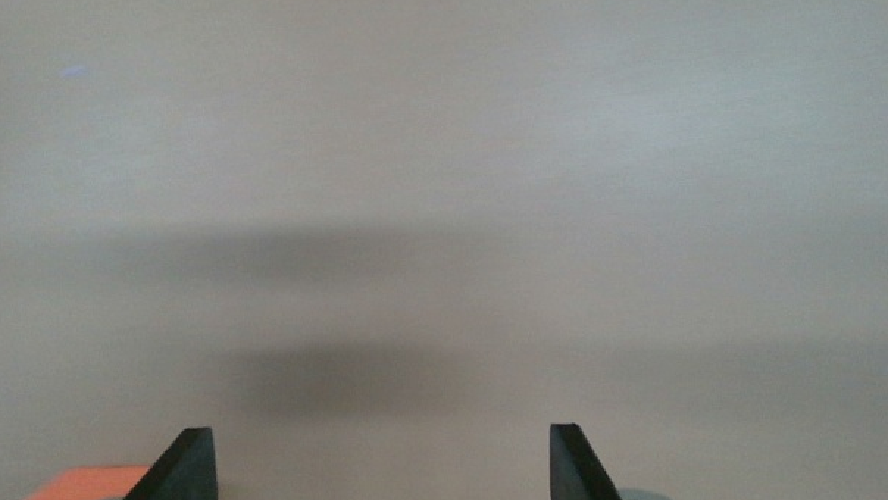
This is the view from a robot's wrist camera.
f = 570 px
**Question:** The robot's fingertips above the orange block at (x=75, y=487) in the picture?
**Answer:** Yes.

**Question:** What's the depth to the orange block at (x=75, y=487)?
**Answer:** 0.319m.

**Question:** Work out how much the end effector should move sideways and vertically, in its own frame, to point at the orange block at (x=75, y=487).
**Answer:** 0.183m left, 0.107m down.

